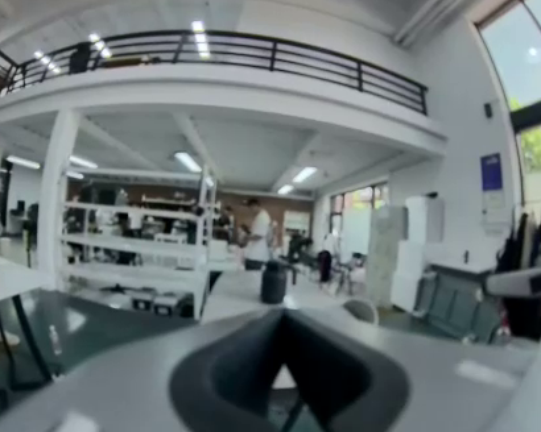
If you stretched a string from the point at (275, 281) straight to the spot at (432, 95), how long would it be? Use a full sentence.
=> Going straight from the point at (275, 281) to the spot at (432, 95) covers 3.75 meters.
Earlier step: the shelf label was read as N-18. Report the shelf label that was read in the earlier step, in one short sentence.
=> The shelf label was read as N-18.
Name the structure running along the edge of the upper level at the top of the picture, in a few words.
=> A dark metal railing
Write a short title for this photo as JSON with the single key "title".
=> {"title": "Wide View of a Workshop with a Mezzanine"}
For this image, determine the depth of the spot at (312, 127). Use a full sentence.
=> The distance between the lens and the spot at (312, 127) is 2.20 meters.
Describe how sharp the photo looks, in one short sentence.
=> The photo is soft and blurry, with little fine detail visible.
